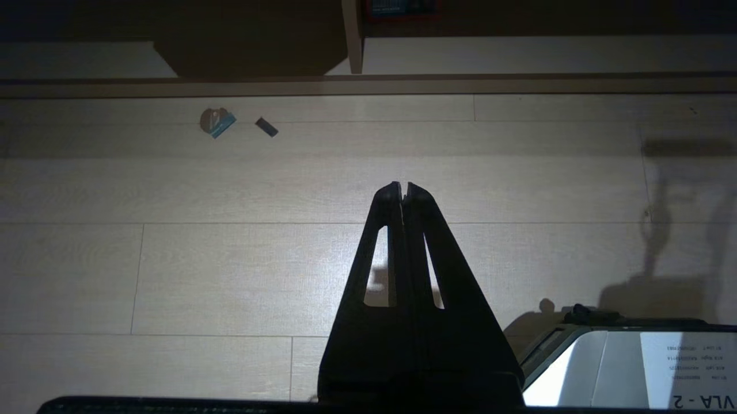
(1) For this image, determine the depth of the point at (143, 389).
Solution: 64.1 cm, roughly.
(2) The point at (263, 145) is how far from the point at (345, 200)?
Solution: Around 19.0 cm.
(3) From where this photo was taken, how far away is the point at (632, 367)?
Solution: 39.5 cm, roughly.
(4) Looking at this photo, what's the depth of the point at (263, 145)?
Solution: 71.7 cm, roughly.
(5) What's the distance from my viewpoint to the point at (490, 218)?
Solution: Somewhere near 68.0 cm.
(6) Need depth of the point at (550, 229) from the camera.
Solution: Estimated at 67.4 cm.
